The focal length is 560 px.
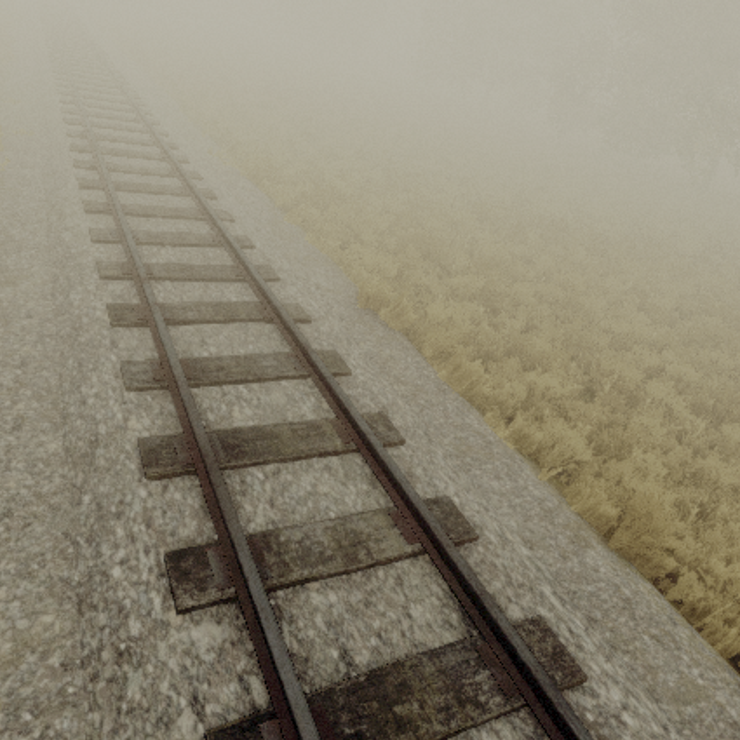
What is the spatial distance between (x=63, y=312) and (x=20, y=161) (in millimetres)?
6310

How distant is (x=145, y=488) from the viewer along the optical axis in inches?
169

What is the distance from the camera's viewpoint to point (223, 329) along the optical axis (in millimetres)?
6632

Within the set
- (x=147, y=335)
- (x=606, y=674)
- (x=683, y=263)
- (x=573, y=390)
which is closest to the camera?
(x=606, y=674)

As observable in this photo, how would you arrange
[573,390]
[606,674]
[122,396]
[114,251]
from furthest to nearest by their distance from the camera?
1. [573,390]
2. [114,251]
3. [122,396]
4. [606,674]

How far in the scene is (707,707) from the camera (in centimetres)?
424

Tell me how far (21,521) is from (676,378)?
955 cm

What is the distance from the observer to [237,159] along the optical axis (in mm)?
15042

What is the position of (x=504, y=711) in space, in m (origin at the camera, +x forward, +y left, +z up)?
(3.56, -0.81, -2.11)

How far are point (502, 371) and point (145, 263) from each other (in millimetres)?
5326

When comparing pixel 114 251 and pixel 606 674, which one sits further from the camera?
pixel 114 251

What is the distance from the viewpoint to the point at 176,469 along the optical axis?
14.7 ft

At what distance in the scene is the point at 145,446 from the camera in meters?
4.60

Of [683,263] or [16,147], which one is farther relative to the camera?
[683,263]

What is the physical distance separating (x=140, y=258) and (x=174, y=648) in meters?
5.33

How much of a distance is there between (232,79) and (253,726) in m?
33.4

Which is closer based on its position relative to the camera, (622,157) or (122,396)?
(122,396)

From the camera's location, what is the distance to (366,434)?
207 inches

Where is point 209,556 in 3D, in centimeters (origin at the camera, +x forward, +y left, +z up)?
(387, 115, -132)

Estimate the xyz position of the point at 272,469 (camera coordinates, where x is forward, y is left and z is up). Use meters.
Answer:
(4.85, 0.88, -0.87)

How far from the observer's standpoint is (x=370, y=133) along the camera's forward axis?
902 inches

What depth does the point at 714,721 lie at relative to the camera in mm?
4160
